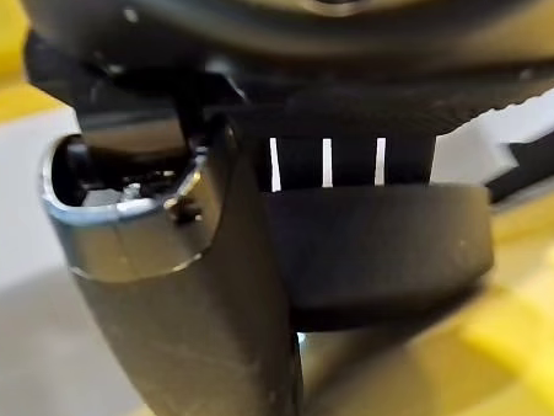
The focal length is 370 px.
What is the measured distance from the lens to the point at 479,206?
0.339 ft

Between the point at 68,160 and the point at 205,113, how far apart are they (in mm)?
25

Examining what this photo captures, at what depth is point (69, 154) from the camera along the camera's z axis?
0.225 ft

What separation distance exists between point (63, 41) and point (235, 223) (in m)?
0.035

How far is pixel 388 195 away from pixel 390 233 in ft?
0.033

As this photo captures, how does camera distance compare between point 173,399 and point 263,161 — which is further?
point 263,161

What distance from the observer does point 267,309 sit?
74 mm

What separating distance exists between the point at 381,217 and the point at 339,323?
2.9 centimetres

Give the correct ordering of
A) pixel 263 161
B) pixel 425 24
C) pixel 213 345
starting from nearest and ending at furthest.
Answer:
pixel 425 24 → pixel 213 345 → pixel 263 161

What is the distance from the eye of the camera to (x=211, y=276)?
0.211 feet

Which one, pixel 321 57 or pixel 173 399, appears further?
pixel 173 399

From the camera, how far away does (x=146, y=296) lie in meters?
0.066

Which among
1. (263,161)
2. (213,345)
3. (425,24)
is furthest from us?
(263,161)

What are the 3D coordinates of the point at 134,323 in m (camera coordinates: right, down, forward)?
(-0.025, 0.021, 0.069)

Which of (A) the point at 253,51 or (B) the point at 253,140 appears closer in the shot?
(A) the point at 253,51

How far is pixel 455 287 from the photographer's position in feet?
0.311

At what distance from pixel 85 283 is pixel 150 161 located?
0.024 meters

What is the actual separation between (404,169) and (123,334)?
0.309 feet

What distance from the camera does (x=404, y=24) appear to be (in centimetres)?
4.6

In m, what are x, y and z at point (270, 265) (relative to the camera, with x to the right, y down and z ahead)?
(-0.001, 0.012, 0.075)

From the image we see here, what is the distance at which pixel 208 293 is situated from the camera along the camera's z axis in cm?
6.5

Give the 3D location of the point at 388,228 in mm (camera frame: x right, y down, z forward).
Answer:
(29, 5, 92)

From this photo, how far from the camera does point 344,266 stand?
3.49 inches
